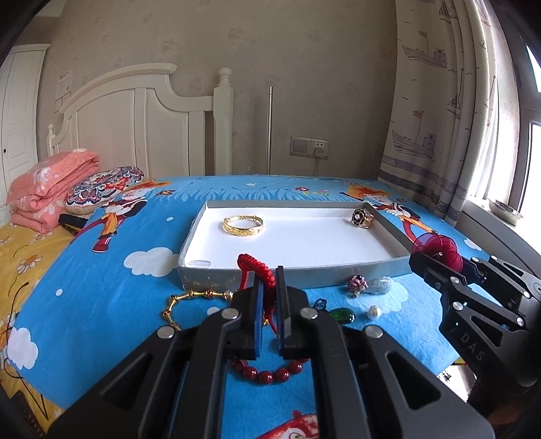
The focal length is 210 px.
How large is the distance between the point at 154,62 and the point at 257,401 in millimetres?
1227

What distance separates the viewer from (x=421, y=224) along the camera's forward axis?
1.197ft

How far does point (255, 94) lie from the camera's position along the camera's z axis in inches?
30.59

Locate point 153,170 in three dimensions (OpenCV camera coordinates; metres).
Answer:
(-0.579, -0.257, 0.898)

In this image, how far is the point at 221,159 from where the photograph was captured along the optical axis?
850 millimetres

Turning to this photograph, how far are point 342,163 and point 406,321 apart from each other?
33.26 inches

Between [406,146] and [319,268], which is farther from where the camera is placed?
[406,146]

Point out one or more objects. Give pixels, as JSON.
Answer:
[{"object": "red bead bracelet", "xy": [270, 373]}, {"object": "green stone", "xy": [341, 316]}, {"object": "gold link chain", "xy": [189, 300]}, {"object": "red cord bracelet", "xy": [254, 267]}, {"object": "red mesh ornament", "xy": [440, 252]}]

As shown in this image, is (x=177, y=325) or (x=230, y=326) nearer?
(x=230, y=326)

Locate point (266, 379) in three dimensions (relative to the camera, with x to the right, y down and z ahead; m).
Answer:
(-0.002, 0.109, 0.115)

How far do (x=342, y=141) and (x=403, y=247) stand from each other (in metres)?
0.731

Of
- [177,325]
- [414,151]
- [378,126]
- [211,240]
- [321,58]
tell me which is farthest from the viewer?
[378,126]

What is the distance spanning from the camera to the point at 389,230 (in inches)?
11.37

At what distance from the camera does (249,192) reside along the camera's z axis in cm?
45.8

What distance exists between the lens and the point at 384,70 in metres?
0.670

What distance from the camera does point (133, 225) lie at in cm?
30.5

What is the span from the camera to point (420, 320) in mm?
158

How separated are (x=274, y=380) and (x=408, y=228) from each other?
0.363 m
